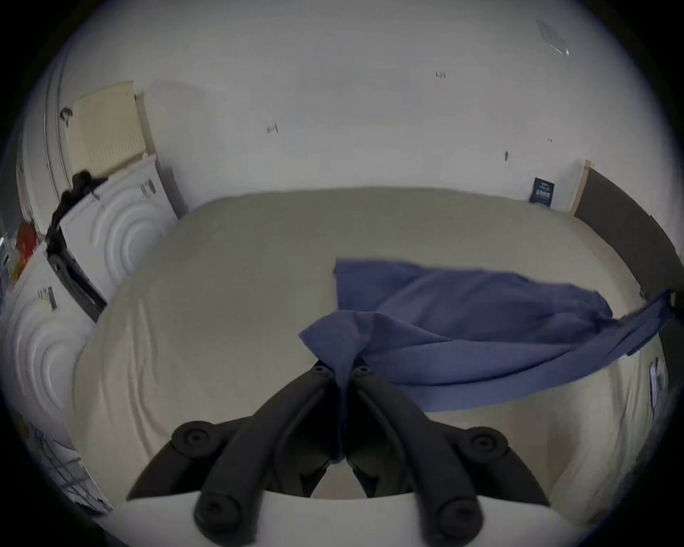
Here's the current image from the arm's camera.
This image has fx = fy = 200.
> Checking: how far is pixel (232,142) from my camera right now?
0.652 m
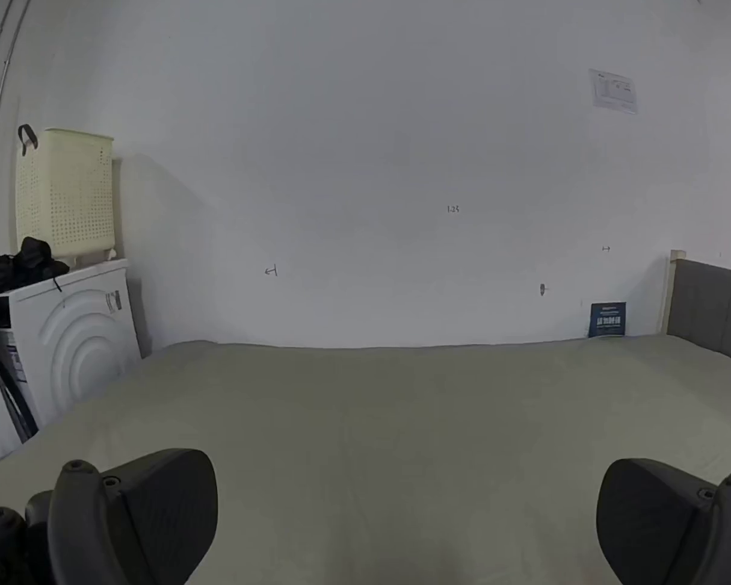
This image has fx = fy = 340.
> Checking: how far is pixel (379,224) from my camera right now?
1.126 m
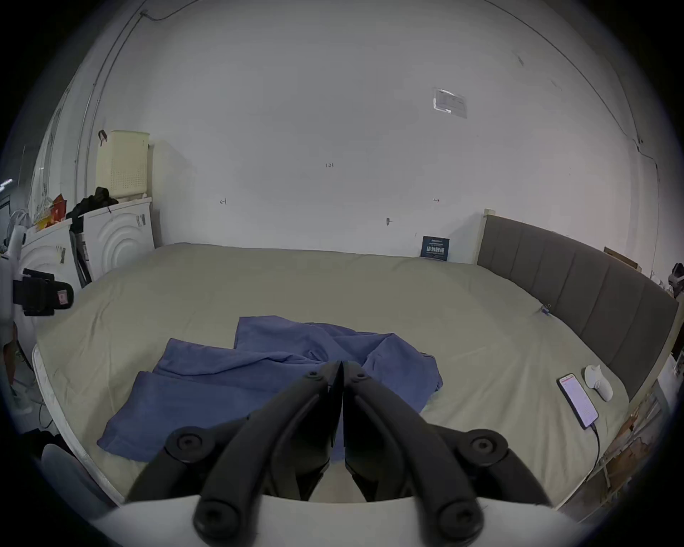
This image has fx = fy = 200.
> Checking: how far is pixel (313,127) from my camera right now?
0.894 m
